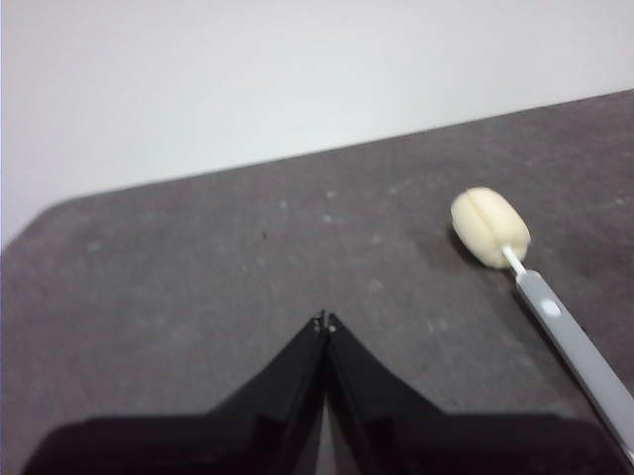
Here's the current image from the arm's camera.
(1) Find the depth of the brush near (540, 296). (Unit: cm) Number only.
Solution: 32.0
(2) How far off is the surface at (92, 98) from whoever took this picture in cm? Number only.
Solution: 65.0
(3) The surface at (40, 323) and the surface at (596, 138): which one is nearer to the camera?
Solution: surface at (40, 323)
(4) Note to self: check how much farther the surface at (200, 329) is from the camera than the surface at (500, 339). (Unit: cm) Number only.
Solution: 6.0
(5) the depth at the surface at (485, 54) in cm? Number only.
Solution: 69.7
